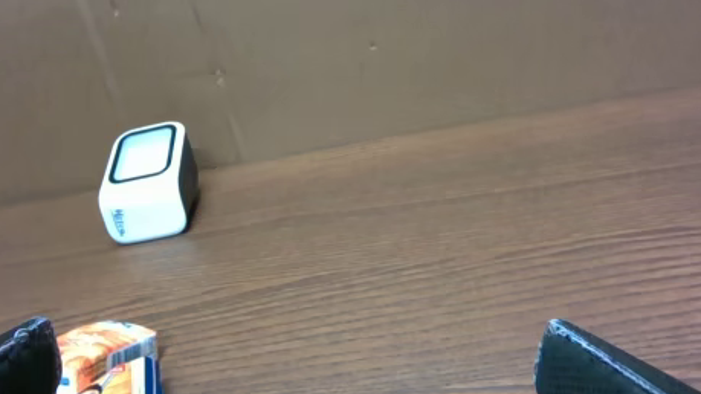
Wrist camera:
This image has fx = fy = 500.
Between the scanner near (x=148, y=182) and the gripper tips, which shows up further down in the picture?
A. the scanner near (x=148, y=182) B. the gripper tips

B

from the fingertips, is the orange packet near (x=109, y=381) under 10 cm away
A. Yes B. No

B

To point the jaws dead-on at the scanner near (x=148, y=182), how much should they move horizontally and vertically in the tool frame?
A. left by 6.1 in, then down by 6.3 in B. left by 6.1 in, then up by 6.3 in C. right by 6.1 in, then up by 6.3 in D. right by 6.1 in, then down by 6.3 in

A

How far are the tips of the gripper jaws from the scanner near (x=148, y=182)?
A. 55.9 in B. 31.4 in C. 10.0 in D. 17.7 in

D

